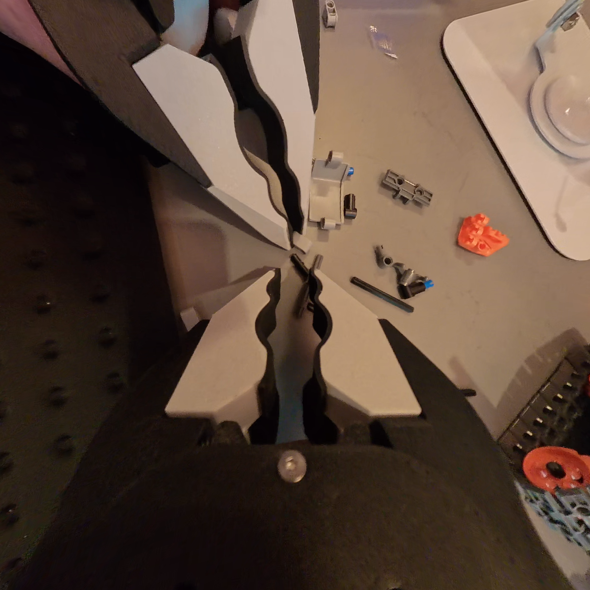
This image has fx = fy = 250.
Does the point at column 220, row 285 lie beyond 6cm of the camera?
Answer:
Yes
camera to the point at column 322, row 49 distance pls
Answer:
Approx. 18.8cm
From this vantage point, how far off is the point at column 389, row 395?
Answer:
Approx. 6.7cm
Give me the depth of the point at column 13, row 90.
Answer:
Approx. 12.7cm
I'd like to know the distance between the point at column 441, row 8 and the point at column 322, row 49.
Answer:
Approx. 12.4cm
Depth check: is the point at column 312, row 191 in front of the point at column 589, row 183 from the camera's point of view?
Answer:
Yes
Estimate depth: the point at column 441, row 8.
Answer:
Approx. 21.3cm
